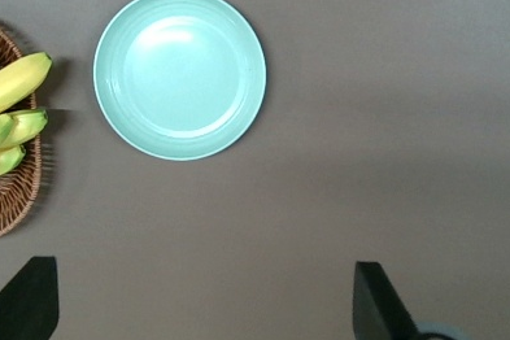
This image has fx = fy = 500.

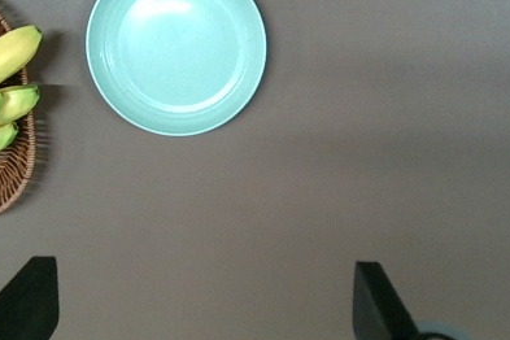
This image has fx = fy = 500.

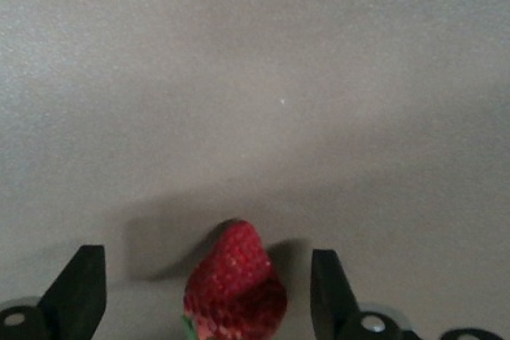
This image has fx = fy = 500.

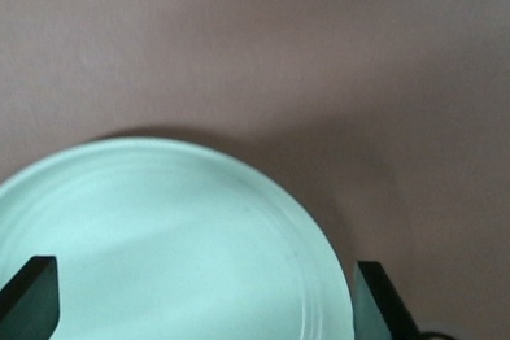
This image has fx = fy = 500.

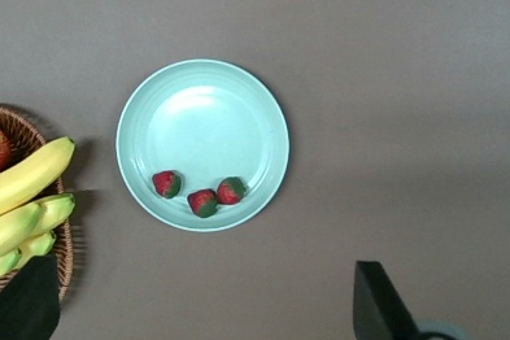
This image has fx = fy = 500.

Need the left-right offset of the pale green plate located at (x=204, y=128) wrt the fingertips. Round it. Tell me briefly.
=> For the pale green plate located at (x=204, y=128): 3 cm left.
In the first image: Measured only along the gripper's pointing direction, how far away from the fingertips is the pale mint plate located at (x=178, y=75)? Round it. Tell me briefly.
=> Estimated 44 cm.
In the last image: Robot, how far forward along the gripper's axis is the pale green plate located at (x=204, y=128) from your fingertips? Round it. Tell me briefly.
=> It's 43 cm.
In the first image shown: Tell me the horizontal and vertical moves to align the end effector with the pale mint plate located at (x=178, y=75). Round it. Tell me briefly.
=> You'd go 6 cm left and 5 cm up.
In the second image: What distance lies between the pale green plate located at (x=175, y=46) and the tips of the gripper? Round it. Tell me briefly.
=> I estimate 43 cm.
